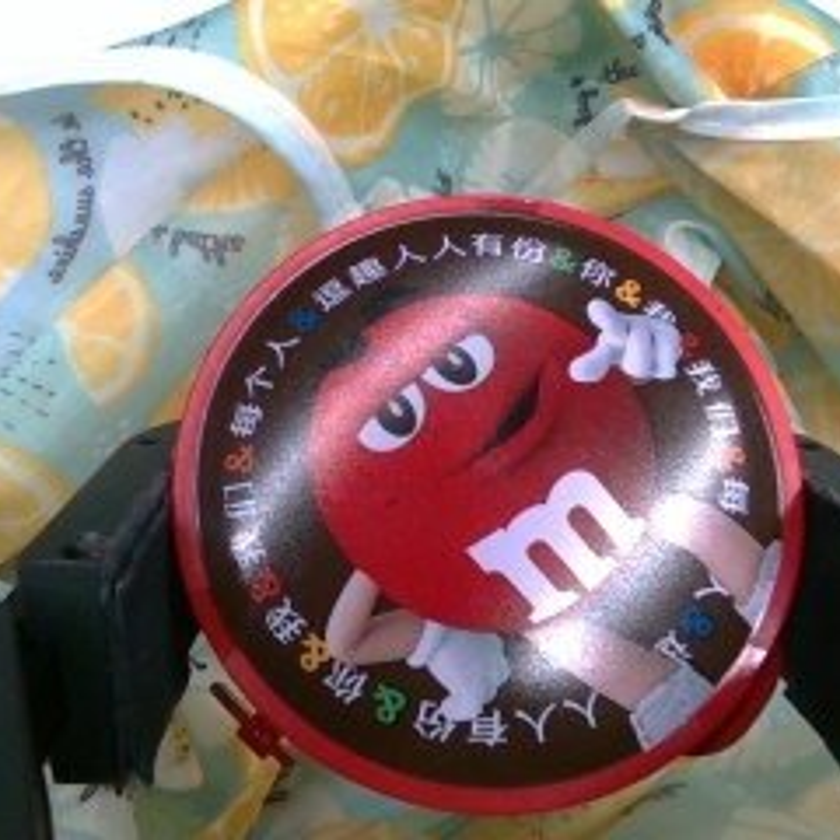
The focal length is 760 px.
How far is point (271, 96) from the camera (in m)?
0.12
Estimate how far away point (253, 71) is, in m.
0.12
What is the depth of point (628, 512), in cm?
7.5
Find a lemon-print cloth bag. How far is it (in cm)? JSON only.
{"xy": [92, 201], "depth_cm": 15.0}
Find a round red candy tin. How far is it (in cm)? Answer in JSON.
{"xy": [488, 481], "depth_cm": 7.6}
